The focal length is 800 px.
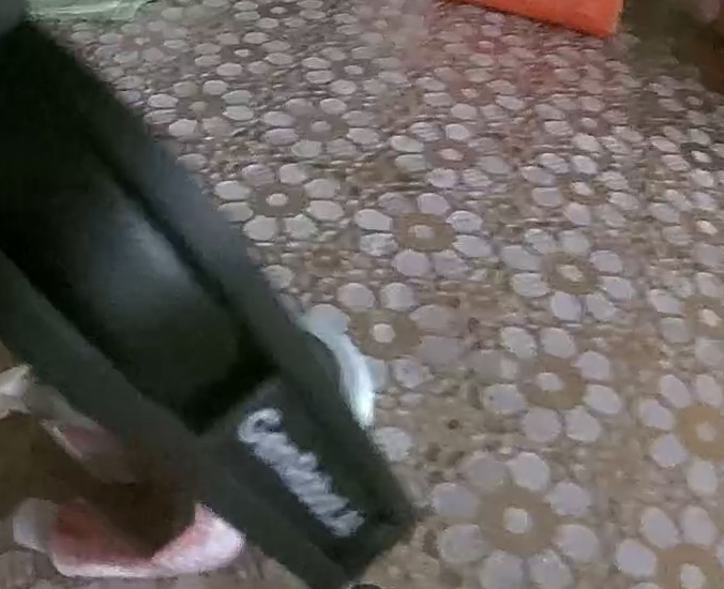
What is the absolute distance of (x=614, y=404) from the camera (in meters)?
0.218

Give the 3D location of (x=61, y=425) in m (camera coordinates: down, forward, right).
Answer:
(0.031, 0.182, -0.072)

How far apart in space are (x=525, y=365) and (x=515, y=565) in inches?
2.44

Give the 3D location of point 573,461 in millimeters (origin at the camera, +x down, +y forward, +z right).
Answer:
(42, 205, 57)

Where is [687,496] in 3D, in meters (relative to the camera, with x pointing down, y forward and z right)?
(0.050, 0.198, 0.090)

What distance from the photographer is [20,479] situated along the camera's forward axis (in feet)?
0.615

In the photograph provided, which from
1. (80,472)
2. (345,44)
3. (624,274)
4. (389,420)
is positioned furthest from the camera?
(345,44)

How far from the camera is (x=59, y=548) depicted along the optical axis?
6.16 inches

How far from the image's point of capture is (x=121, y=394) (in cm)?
6.8

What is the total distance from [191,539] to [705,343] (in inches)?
6.69

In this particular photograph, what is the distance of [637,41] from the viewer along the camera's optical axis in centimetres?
37.1

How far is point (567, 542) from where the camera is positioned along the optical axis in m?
0.187

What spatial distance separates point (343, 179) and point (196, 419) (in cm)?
21.2

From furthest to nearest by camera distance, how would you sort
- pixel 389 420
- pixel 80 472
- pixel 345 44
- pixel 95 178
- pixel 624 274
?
pixel 345 44, pixel 624 274, pixel 389 420, pixel 80 472, pixel 95 178

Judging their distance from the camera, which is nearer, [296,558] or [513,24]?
[296,558]

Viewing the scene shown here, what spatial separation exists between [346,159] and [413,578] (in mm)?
158

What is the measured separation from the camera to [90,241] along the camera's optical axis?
0.062m

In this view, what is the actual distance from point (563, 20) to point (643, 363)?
20.2 cm

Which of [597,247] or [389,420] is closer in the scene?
[389,420]

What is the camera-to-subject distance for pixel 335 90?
12.54 inches

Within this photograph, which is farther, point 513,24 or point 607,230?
point 513,24

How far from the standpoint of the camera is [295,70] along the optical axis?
33.0 centimetres

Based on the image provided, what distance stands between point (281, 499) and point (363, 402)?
10.9 centimetres
